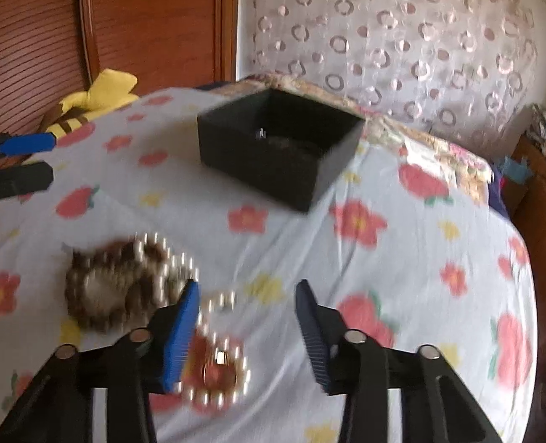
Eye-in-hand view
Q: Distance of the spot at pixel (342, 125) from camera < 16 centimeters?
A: no
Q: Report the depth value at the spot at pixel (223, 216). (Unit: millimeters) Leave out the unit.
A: 210
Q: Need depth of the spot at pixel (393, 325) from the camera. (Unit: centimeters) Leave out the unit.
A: 15.6
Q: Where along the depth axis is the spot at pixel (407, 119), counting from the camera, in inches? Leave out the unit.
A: 66.8
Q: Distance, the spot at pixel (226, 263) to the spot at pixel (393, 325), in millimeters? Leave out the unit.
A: 127
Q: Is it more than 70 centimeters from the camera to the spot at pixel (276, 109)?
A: no
